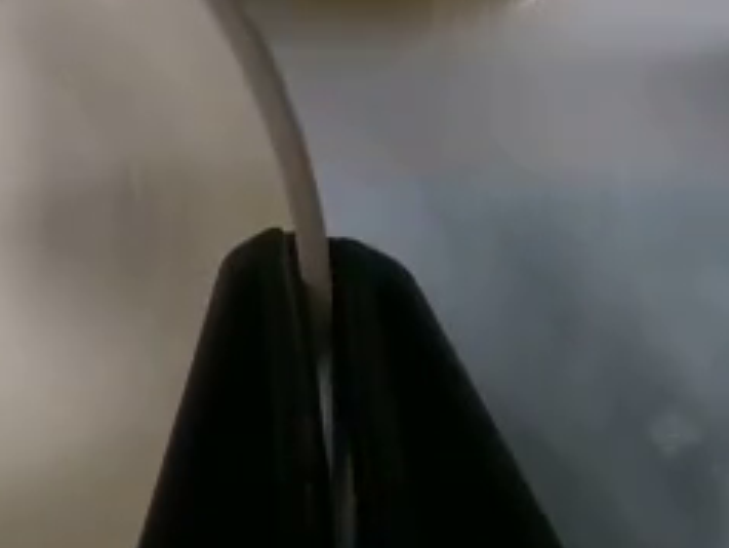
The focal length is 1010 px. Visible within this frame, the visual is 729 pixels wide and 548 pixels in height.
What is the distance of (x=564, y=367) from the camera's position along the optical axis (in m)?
0.638

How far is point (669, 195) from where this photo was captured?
24.51 inches

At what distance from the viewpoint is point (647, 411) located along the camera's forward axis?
0.628 metres

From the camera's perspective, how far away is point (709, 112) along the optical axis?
0.492m

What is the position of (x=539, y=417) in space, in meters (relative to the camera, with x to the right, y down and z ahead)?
(0.106, 0.089, 0.642)

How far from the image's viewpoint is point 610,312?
63.1cm

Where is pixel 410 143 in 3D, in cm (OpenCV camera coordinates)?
(2.2, -6.9, 54.4)

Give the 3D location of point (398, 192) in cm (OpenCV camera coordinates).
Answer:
(1.9, -5.2, 65.8)

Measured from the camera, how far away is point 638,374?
62.8 centimetres

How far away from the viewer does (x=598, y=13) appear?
23.1cm

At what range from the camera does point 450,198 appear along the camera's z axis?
0.653 m

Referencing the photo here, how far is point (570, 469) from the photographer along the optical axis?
0.639 m
